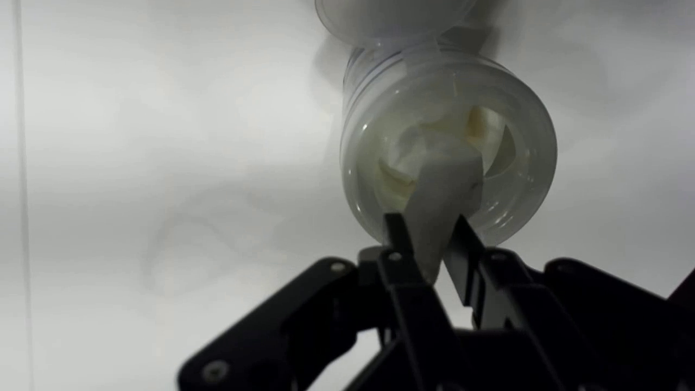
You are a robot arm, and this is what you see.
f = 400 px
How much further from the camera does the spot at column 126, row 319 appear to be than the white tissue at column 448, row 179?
37.5 cm.
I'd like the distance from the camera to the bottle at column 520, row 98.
19.0 cm.
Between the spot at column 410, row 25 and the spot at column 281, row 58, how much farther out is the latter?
17.2 cm.
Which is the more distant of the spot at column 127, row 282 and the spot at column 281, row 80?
The spot at column 127, row 282.
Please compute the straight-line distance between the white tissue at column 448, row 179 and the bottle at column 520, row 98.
6.1 cm.
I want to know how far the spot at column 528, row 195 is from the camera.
21.2 cm.
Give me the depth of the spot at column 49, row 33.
37.8 cm.
